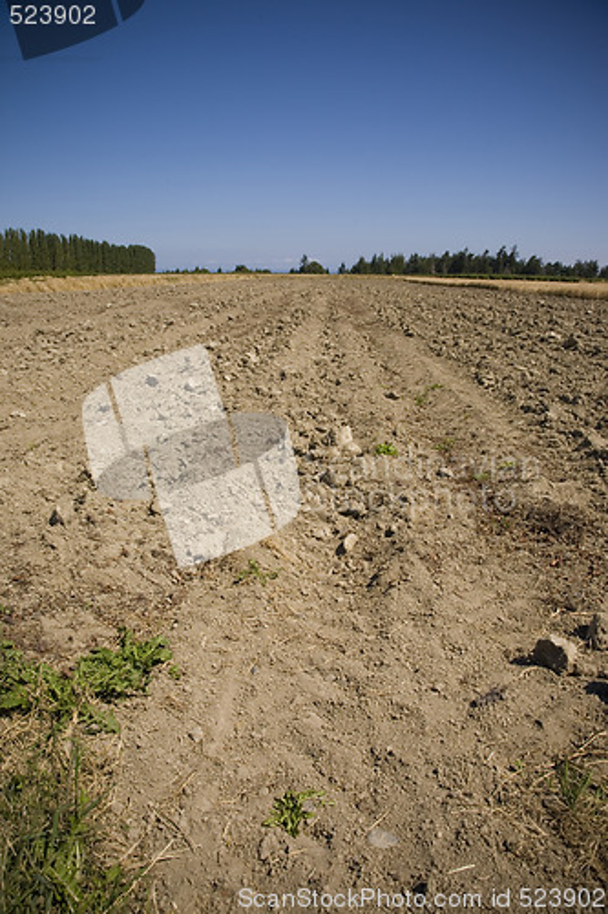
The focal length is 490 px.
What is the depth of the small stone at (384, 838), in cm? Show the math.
Opposite edges: (367, 839), (398, 839)
Actual span ≈ 12.1 cm
Apparent span = 398 - 367 = 31 px
Depth = focal length · actual span / apparent span = 490 · 12.1 / 31 = 191.3 cm
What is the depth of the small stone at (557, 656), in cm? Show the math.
Opposite edges: (534, 646), (576, 662)
Actual span ≈ 24.5 cm
Apparent span = √((576 - 534)² + (662 - 646)²) = 45 px
Depth = focal length · actual span / apparent span = 490 · 24.5 / 45 = 266.8 cm
